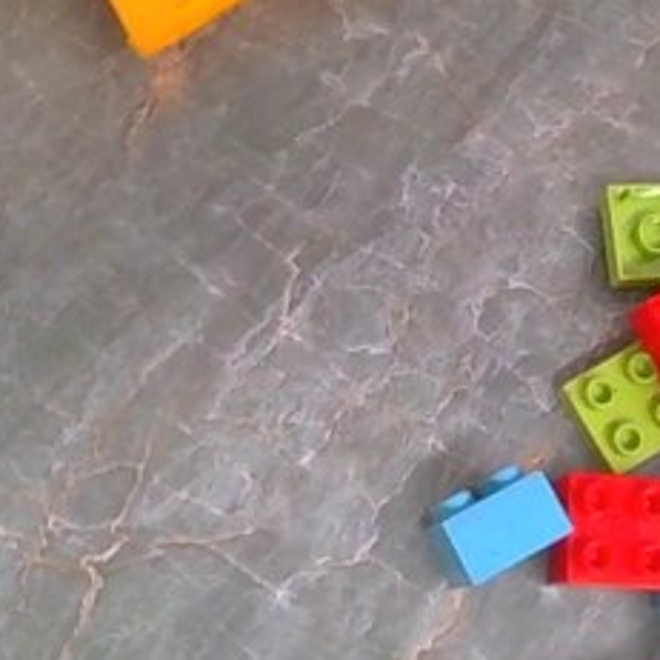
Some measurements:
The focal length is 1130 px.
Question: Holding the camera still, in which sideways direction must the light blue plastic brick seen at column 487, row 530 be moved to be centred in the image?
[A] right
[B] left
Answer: B

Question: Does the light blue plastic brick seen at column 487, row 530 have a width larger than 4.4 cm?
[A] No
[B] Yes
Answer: A

